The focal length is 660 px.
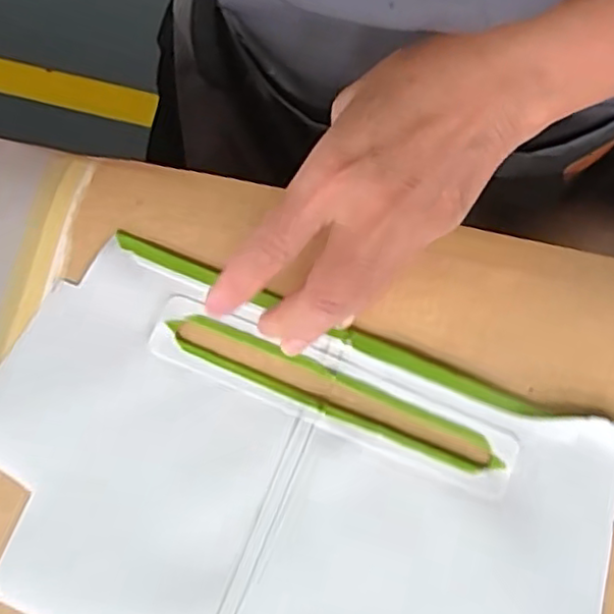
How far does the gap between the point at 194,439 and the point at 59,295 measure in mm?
95

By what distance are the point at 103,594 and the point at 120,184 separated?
7.23 inches

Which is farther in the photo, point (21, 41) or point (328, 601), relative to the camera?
point (21, 41)

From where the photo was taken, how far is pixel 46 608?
35.0cm

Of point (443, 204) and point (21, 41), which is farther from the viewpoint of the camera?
point (21, 41)

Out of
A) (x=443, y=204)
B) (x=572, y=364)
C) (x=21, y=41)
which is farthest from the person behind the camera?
(x=21, y=41)

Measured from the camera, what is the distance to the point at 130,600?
0.343m

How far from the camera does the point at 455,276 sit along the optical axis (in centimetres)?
31.8

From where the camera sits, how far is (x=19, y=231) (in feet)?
1.152

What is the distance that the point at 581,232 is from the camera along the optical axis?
1.373 feet

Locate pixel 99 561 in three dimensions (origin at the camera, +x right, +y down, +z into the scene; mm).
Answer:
(-85, 105, 344)

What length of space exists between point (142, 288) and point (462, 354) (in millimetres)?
157

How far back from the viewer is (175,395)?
0.341 metres

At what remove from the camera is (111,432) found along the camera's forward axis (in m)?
0.344

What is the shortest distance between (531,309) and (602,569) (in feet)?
0.388

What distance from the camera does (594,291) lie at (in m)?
0.310

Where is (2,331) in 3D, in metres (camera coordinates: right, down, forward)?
(-0.139, 0.005, 0.353)

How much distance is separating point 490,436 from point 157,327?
164 millimetres

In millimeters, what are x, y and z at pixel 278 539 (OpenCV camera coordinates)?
(-8, 98, 332)

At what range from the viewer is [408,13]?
8.74 inches

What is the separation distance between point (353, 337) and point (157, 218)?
0.114 meters

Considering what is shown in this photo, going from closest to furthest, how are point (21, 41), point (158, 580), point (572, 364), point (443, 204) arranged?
point (443, 204)
point (572, 364)
point (158, 580)
point (21, 41)
